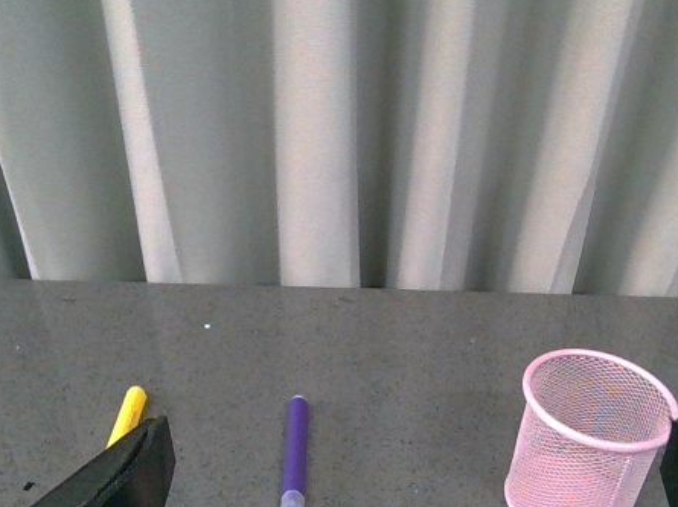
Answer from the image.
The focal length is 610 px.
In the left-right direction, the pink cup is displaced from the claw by 11.6 centimetres to the right.
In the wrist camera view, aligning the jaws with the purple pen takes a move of 5.2 centimetres to the left and 23.2 centimetres down.
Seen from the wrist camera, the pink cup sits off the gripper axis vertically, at 15.2 centimetres down.
